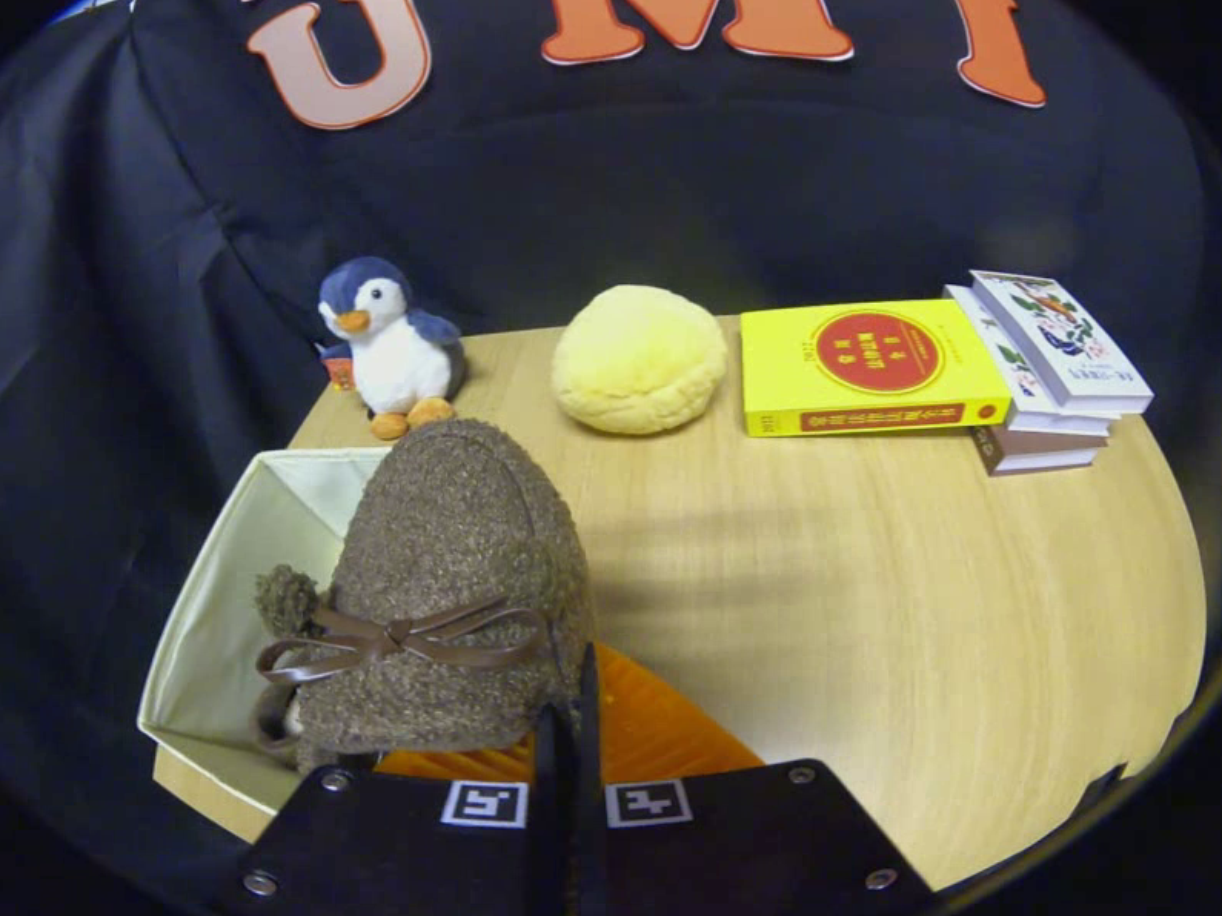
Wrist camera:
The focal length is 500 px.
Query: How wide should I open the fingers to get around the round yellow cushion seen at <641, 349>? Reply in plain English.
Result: Approximately 15.9 cm.
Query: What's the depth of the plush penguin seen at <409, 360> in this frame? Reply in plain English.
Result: Its depth is about 53.6 cm.
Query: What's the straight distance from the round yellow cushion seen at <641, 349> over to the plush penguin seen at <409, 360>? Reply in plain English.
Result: Roughly 26.3 cm in a straight line.
